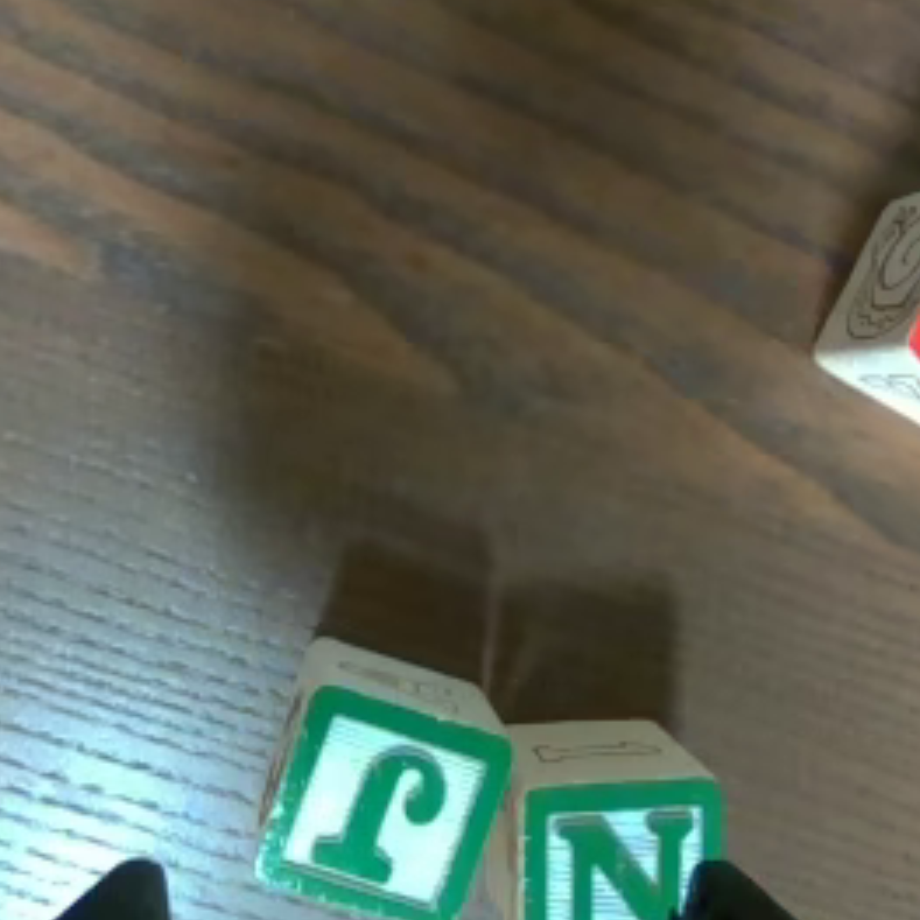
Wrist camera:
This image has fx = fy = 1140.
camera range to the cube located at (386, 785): 15.8 centimeters
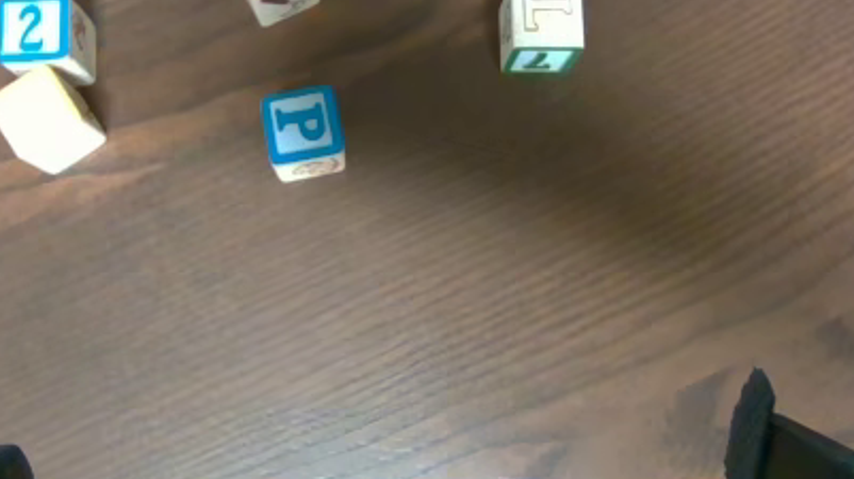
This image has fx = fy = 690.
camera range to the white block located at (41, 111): 28.2 centimeters
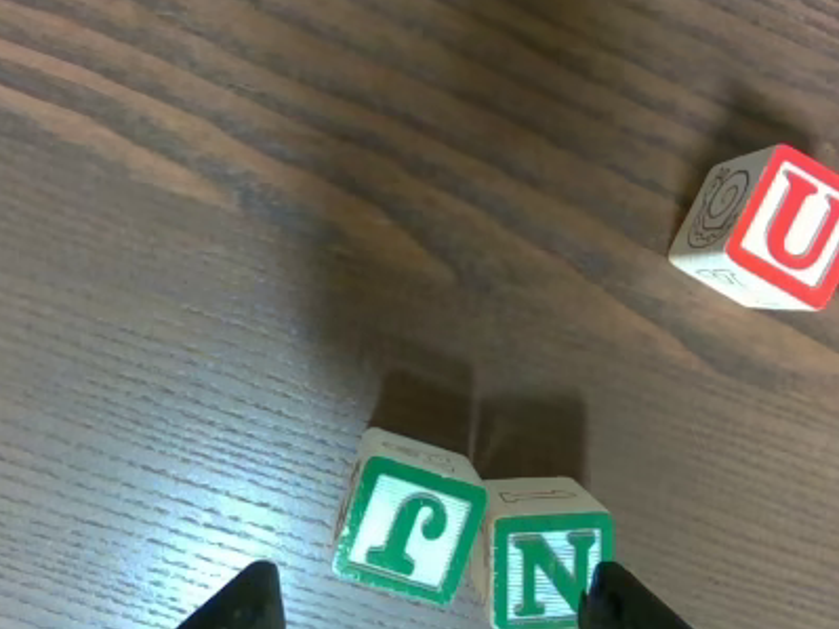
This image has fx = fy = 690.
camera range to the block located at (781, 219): 16.0 centimeters
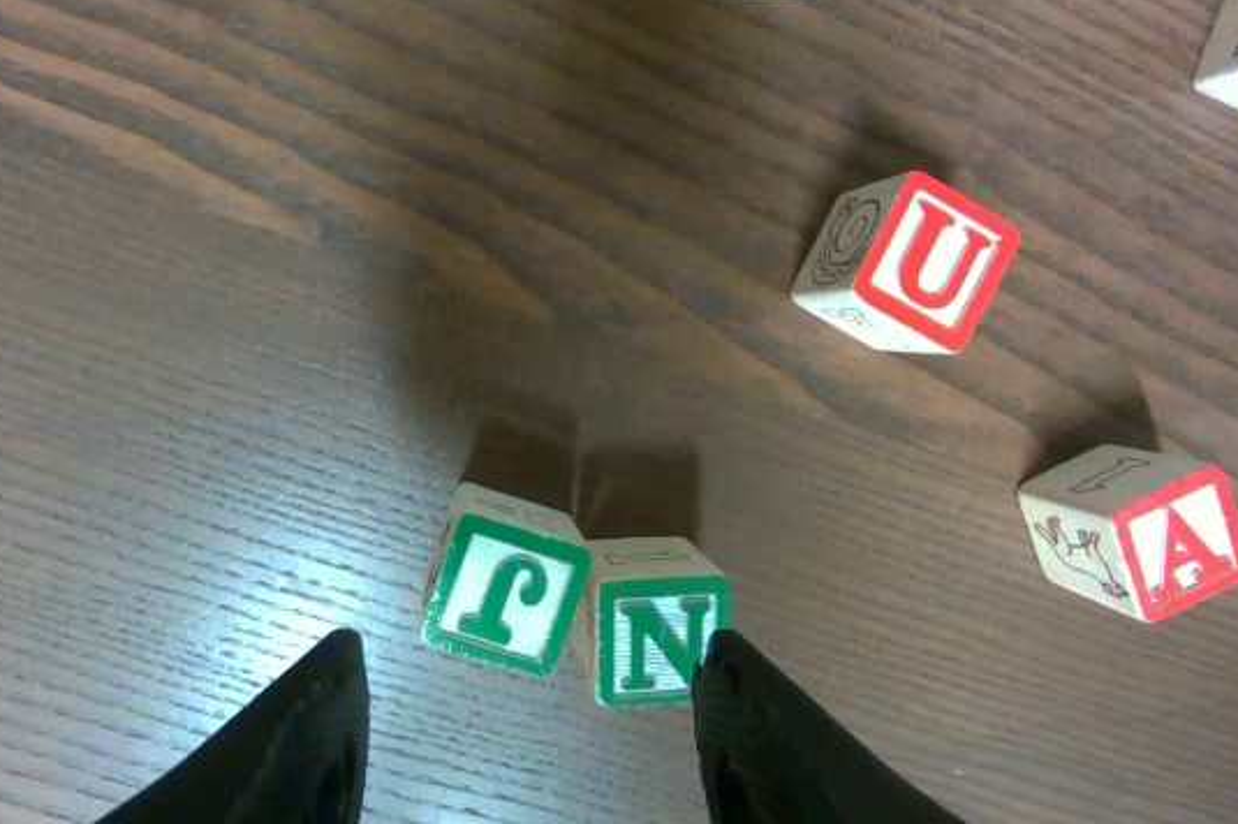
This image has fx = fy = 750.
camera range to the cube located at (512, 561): 15.7 centimeters
